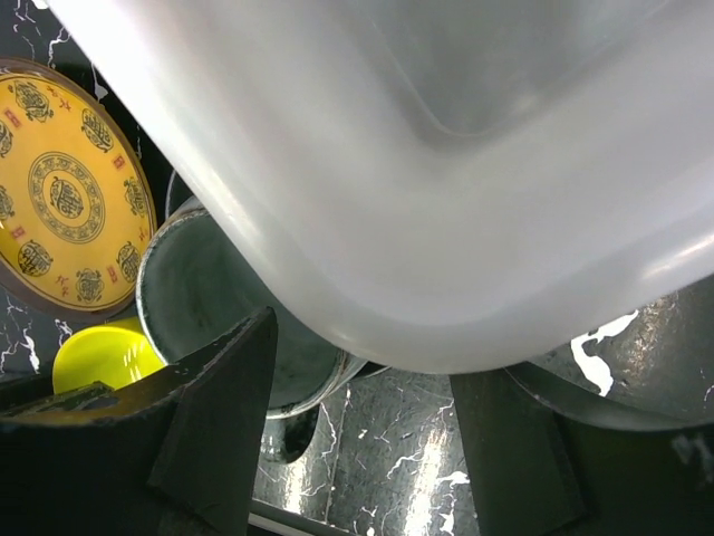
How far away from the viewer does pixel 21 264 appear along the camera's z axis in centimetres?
28.1

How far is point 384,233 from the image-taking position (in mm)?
109

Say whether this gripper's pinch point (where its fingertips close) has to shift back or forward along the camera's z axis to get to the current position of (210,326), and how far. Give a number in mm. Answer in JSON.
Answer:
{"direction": "forward", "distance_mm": 34}

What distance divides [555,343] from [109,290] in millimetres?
268

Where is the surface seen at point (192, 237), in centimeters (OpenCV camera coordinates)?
(-6.3, -1.3, 16.1)

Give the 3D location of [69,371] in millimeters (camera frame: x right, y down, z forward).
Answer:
(-166, 56, 246)

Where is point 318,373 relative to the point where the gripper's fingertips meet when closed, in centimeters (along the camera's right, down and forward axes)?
(-1.4, 1.7, 0.7)

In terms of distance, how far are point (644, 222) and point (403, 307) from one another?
4.6 cm

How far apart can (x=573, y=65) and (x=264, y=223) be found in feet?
0.492

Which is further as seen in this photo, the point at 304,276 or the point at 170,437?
the point at 304,276

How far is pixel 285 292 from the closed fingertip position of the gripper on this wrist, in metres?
0.057

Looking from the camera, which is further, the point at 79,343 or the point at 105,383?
the point at 105,383

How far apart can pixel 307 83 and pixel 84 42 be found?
0.179 ft

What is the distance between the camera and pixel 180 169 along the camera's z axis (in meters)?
0.095

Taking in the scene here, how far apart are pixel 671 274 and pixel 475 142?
0.415 ft

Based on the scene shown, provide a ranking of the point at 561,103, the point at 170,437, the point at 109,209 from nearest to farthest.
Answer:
the point at 170,437 < the point at 561,103 < the point at 109,209

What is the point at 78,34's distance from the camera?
89 millimetres

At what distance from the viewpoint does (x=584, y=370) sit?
8.54 inches

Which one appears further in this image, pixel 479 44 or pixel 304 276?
pixel 479 44

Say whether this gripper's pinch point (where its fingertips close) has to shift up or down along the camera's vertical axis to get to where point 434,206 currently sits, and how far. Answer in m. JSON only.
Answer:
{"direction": "up", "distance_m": 0.040}

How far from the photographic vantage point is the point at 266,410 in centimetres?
13.4

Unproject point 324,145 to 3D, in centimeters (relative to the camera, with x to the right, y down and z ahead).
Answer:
(-1.0, -3.3, 11.3)

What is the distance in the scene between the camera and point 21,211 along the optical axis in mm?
271

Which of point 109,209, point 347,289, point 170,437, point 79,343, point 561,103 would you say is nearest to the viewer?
point 170,437

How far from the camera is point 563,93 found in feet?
0.571

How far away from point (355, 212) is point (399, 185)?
0.111ft

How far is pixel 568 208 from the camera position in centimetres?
9.1
